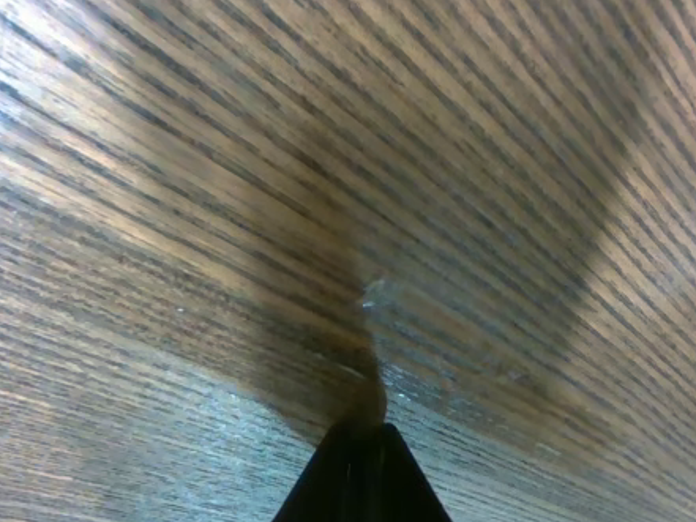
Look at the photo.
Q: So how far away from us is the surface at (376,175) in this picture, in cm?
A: Estimated at 6.7cm.
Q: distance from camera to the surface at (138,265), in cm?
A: That's 6.7cm.
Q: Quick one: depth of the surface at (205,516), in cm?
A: The depth is 9.8cm.
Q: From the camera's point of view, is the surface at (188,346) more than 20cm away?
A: No.
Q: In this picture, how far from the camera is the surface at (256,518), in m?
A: Estimated at 0.102m.
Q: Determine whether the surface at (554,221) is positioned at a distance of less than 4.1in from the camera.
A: Yes.
